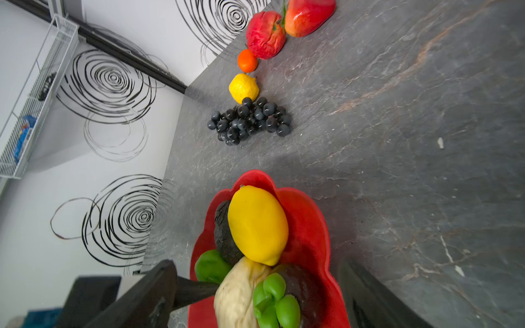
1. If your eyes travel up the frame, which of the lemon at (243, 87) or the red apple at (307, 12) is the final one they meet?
the red apple
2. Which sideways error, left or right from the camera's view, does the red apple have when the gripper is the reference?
right
